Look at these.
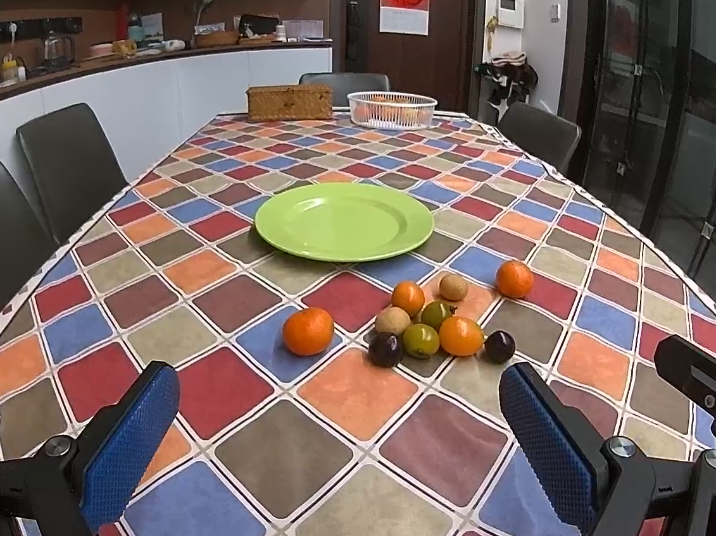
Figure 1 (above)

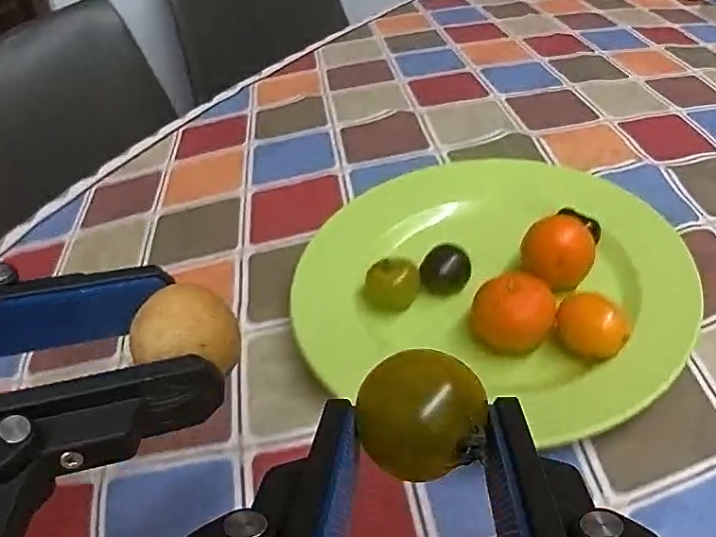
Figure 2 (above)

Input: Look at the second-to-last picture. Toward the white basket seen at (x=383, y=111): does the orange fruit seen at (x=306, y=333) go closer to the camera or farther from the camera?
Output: Farther
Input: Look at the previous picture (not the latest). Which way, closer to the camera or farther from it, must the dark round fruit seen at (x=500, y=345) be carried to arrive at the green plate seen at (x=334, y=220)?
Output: Farther
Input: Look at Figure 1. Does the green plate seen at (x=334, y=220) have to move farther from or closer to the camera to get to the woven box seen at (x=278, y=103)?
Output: Farther
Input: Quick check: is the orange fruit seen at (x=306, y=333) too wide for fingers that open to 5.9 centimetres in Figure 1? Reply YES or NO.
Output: NO
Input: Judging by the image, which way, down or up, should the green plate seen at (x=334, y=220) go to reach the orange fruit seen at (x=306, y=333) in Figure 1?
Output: Down
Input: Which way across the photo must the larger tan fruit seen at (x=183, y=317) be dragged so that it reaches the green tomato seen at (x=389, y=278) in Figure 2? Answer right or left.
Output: Right
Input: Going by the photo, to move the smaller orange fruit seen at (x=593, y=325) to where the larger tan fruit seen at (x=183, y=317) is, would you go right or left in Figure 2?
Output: Left
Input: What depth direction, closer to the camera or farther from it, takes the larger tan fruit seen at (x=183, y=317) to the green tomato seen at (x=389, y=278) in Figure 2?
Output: Farther
